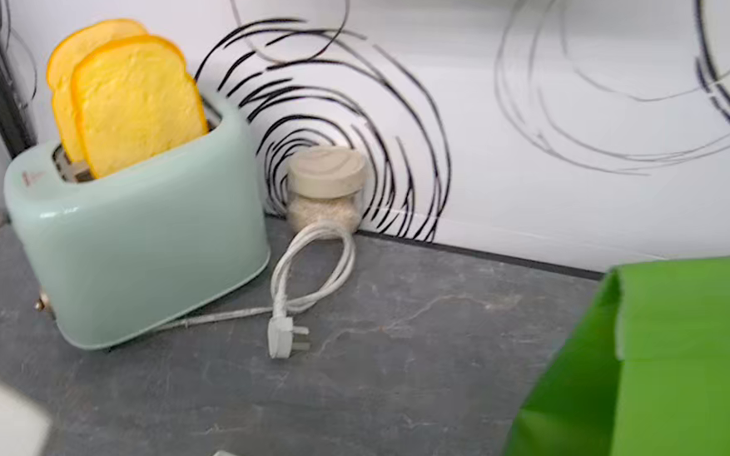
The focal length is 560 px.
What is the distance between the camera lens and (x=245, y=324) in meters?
0.535

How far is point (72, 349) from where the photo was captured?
0.501 meters

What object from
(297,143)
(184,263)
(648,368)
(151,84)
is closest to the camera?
(648,368)

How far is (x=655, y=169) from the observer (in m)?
0.569

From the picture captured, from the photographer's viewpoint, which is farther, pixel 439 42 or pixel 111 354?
pixel 439 42

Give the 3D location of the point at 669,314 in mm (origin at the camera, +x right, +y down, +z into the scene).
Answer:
(109, 33, 247)

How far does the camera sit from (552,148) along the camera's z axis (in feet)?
1.917

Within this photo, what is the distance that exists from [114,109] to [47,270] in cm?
13.9

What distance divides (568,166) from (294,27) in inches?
11.14

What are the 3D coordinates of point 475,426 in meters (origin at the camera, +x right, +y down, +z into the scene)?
(0.083, 0.148, 0.464)

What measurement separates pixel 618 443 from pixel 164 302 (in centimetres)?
38.0

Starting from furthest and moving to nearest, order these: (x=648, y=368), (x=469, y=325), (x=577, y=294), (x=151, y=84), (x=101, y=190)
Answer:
1. (x=577, y=294)
2. (x=469, y=325)
3. (x=151, y=84)
4. (x=101, y=190)
5. (x=648, y=368)

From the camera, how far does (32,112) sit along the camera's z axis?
74.6cm

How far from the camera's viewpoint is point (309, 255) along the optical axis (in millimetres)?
610

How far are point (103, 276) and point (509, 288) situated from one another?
1.237ft

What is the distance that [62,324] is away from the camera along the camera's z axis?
0.469 metres

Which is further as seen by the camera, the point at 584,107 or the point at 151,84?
the point at 584,107

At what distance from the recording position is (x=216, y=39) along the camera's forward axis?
61.7 centimetres

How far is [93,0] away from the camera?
63.1cm

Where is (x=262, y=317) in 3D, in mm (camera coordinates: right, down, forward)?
(-102, 82, 543)

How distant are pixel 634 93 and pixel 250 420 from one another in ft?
1.298

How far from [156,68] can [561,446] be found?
37.9cm

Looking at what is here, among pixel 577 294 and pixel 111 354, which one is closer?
pixel 111 354
